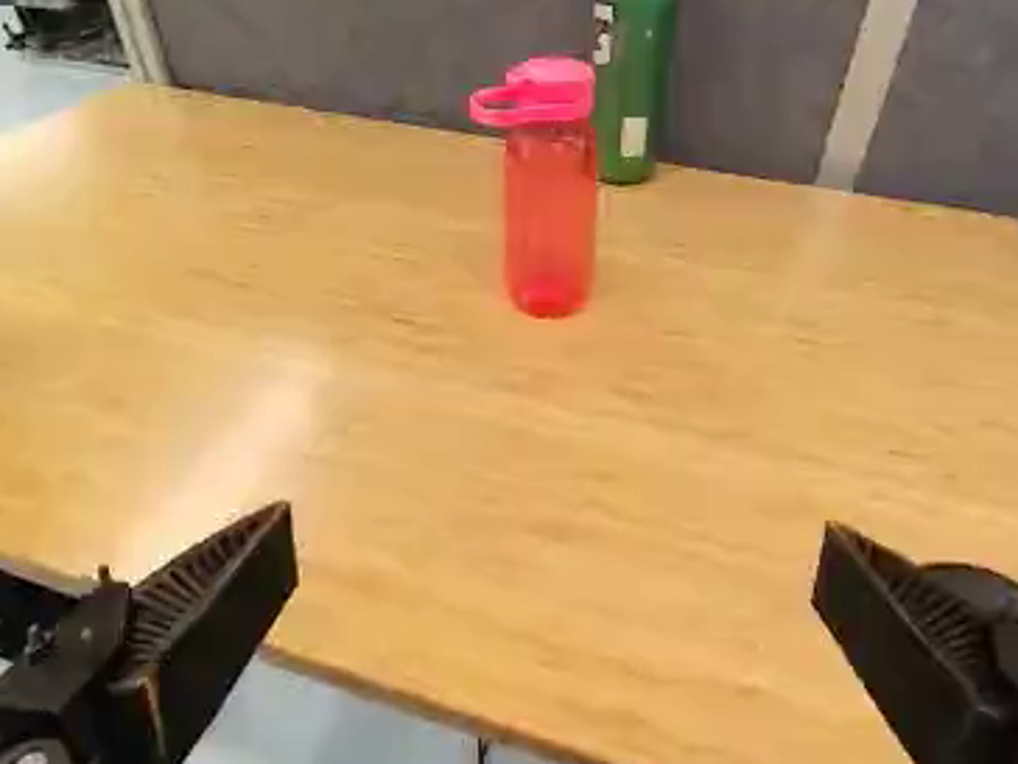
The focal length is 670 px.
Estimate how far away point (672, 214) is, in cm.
64.4
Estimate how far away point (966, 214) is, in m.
0.67
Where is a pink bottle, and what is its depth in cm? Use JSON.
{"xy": [538, 107], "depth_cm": 41.3}
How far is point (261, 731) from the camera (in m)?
0.92
